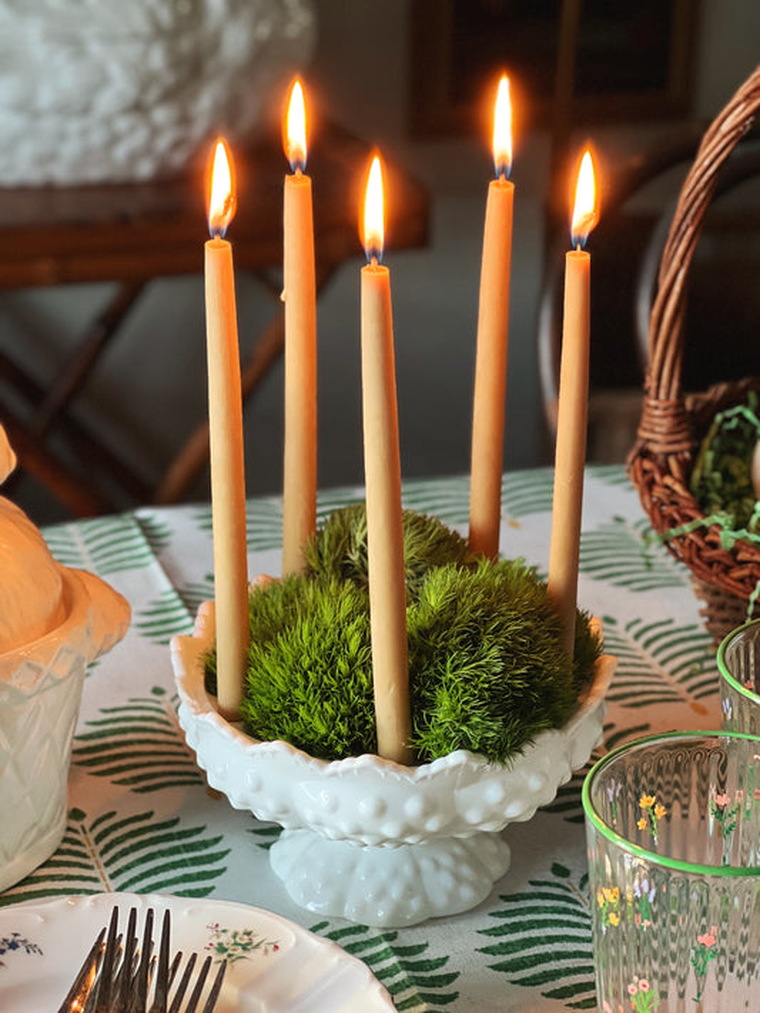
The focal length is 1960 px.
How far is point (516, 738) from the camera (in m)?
0.886
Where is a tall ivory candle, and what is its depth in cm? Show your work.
Position in the image: (382, 496)
Edges: (374, 163), (399, 761)
Apparent span = √((399 − 374)² + (761 − 163)²) = 599 px
True span ≈ 26.3 cm
Distance from the camera = focal length × true span ÷ apparent span = 1960 × 26.3 ÷ 599 = 86.1 cm
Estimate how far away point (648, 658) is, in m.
1.220
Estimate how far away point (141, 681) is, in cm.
118.1
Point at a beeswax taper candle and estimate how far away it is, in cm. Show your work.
Position in the image: (227, 443)
Edges: (218, 144), (231, 717)
Apparent span = √((231 − 218)² + (717 − 144)²) = 573 px
True span ≈ 26.6 cm
Distance from the camera = focal length × true span ÷ apparent span = 1960 × 26.6 ÷ 573 = 91.0 cm
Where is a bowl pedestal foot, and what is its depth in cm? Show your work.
Position in the image: (389, 875)
Edges: (278, 875), (506, 869)
Apparent span = √((506 − 278)² + (875 − 869)²) = 228 px
True span ≈ 11.0 cm
Distance from the camera = focal length × true span ÷ apparent span = 1960 × 11.0 ÷ 228 = 94.6 cm
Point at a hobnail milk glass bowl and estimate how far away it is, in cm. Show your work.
Position in the image: (378, 804)
Edges: (207, 774), (528, 817)
Apparent span = √((528 − 207)² + (817 − 774)²) = 324 px
True span ≈ 14.9 cm
Distance from the camera = focal length × true span ÷ apparent span = 1960 × 14.9 ÷ 324 = 90.1 cm
